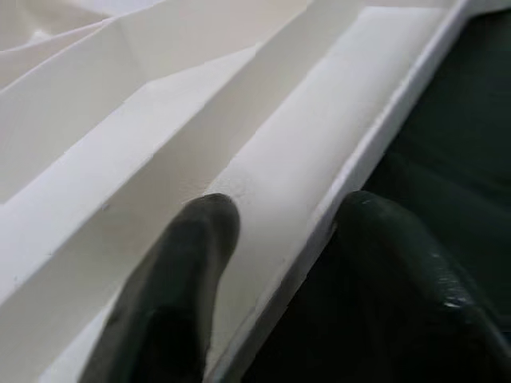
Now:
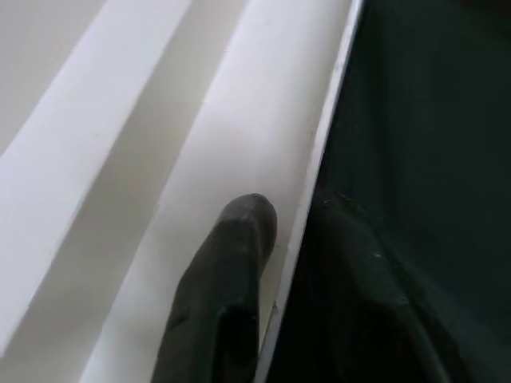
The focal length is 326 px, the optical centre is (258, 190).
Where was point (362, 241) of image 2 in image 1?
on the gripper
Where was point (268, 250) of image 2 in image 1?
on the gripper
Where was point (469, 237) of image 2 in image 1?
out of view
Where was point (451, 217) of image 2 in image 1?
out of view
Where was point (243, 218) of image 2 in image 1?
on the gripper
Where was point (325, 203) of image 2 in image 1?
on the gripper
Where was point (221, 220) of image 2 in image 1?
on the gripper
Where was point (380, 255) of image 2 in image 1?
on the gripper
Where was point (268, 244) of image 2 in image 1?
on the gripper
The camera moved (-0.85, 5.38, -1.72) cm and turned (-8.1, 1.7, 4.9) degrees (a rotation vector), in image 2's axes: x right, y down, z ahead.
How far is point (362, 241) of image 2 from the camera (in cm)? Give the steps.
In image 1: it moves with the camera, so can't triangulate
Estimated depth ≈ 6.4 cm
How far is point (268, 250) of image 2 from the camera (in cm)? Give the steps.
In image 1: it moves with the camera, so can't triangulate
Estimated depth ≈ 8.0 cm
